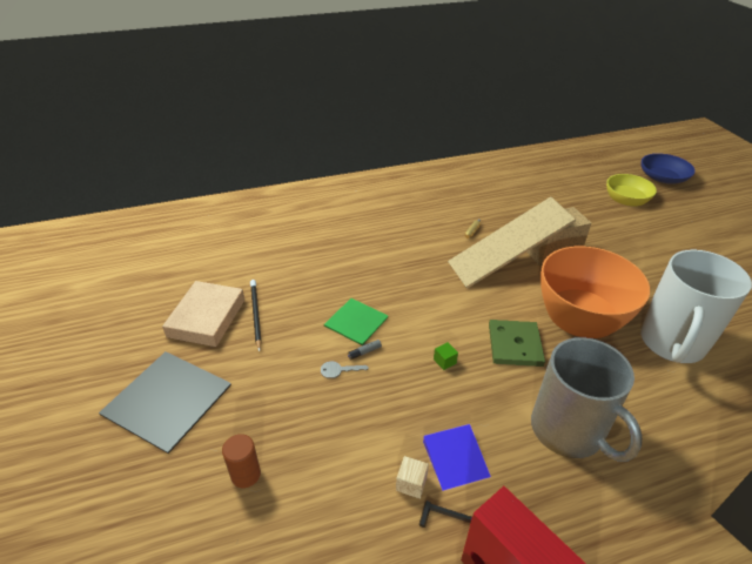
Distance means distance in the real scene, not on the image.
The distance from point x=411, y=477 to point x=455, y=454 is 2.5 in.
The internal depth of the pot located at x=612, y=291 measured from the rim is 2.4 in.
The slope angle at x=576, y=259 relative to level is 77 deg.
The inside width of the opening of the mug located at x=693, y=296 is 3.2 in.
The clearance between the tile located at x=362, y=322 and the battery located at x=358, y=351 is 0.2 in.
